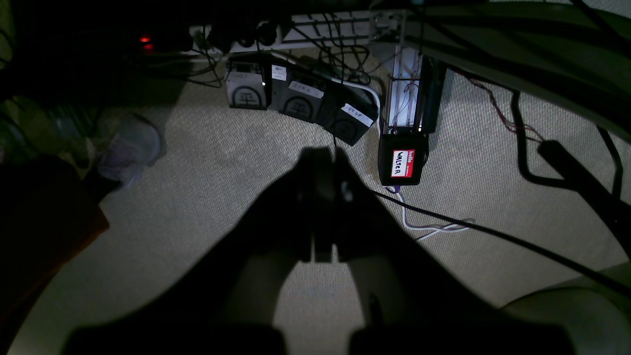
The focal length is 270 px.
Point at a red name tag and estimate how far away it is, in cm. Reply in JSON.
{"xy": [402, 161], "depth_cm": 63.2}
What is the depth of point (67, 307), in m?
1.233
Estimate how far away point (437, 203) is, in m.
0.854
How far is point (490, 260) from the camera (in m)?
0.985
